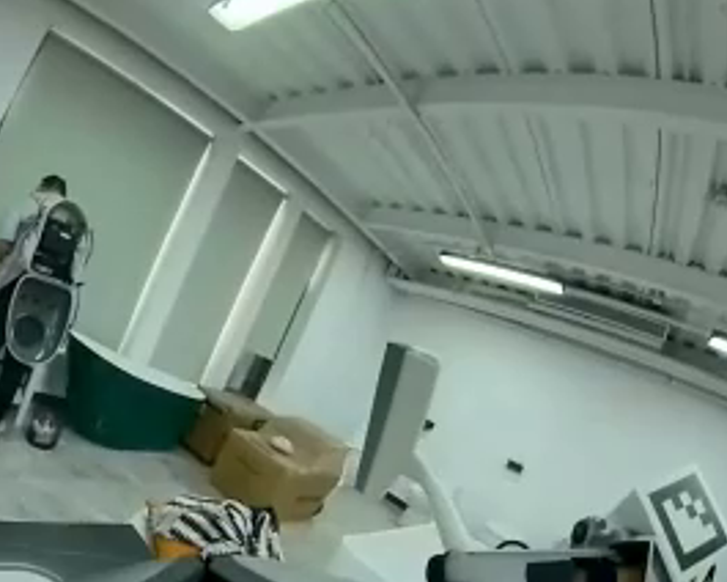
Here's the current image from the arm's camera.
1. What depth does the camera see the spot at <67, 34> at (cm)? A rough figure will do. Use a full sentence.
Looking through the camera, the spot at <67, 34> is about 209cm away.
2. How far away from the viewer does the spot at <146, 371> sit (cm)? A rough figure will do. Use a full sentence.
The picture puts the spot at <146, 371> at a depth of 259cm.
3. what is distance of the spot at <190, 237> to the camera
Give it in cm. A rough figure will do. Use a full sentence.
Along the camera's viewing axis, the spot at <190, 237> is 310cm out.
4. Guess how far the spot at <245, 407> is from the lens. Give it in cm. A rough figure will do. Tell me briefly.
The spot at <245, 407> is at a depth of 314cm.
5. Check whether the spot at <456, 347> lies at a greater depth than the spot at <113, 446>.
yes
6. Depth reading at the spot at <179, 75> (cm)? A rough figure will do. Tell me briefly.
The spot at <179, 75> is at a depth of 283cm.
